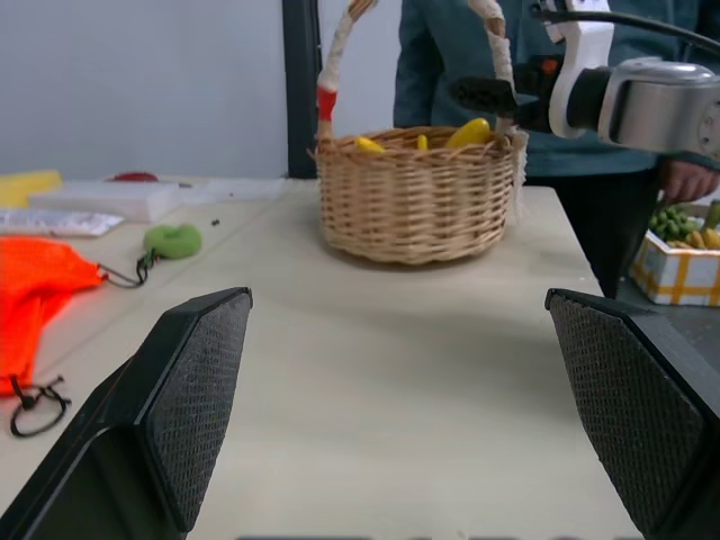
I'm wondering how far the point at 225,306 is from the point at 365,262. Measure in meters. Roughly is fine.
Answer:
0.35
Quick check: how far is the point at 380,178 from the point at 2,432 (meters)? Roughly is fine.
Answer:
0.32
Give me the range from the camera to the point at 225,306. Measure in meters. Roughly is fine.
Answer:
0.09
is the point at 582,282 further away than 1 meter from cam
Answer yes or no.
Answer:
no
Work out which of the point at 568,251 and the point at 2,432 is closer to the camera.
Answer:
point at 2,432
